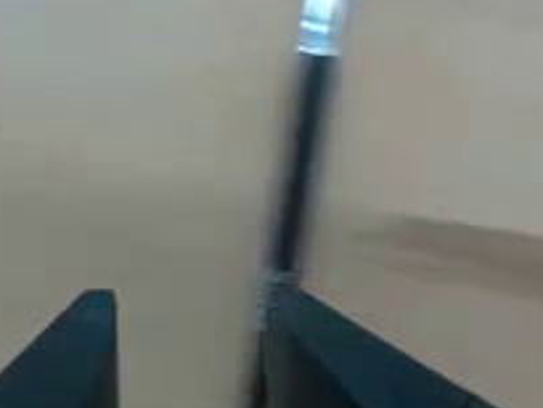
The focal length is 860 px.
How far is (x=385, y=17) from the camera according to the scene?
0.647ft

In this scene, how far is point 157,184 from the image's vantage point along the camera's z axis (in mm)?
184

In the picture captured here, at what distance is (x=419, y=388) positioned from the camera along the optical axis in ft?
0.265

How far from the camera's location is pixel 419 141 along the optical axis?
190 millimetres

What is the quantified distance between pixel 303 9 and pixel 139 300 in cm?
7.5

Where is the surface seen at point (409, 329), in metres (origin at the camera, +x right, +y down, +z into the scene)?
(0.026, 0.025, 0.179)

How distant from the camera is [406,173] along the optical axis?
7.39 inches

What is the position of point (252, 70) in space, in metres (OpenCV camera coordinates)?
(-0.005, -0.030, 0.192)

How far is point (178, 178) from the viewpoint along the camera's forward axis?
0.184m

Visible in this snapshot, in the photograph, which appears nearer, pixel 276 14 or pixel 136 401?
pixel 136 401

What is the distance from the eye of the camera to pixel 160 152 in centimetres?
18.6

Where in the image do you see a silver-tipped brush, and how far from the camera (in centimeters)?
(297,170), 18.5 centimeters

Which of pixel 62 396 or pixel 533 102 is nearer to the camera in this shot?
pixel 62 396

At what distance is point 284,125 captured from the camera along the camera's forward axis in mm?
189

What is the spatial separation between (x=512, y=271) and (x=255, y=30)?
0.243 ft

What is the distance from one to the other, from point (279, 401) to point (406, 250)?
89 millimetres

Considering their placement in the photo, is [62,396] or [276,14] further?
[276,14]

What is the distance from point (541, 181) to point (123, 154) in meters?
0.087
